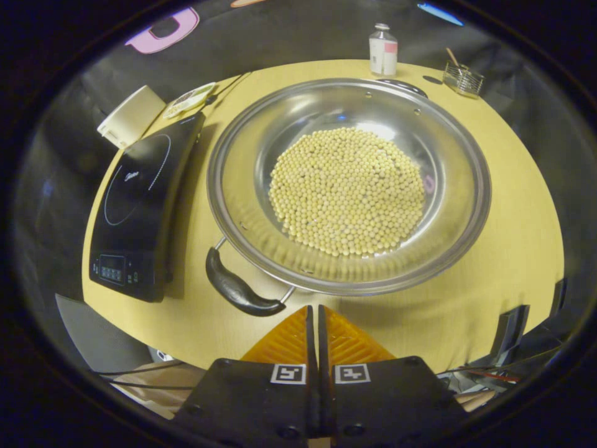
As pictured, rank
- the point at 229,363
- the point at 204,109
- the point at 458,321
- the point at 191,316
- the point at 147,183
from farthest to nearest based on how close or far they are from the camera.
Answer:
the point at 204,109
the point at 147,183
the point at 191,316
the point at 458,321
the point at 229,363

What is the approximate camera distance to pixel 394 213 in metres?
0.19

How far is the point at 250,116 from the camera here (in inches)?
8.09

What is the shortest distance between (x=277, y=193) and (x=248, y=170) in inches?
1.82

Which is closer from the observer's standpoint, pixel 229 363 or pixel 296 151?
pixel 229 363

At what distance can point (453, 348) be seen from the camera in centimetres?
13.3

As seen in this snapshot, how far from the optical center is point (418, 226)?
0.18 m

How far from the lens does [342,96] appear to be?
21.0 centimetres

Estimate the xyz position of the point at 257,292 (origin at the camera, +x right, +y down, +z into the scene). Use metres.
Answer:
(-0.048, 0.089, 0.213)

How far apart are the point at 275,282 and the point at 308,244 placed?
0.06 metres

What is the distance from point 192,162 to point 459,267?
437mm

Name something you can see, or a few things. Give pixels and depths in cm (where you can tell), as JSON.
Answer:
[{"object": "pot", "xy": [349, 186], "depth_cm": 21.3}, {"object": "cooktop", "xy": [138, 205]}]

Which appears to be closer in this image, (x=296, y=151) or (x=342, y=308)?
(x=342, y=308)

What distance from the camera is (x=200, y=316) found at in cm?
21.0

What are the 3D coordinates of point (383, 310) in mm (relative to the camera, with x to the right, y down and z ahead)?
(86, 100, 173)

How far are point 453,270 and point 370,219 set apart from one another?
0.12 m

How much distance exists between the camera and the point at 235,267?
0.748ft

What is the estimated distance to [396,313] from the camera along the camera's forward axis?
169mm
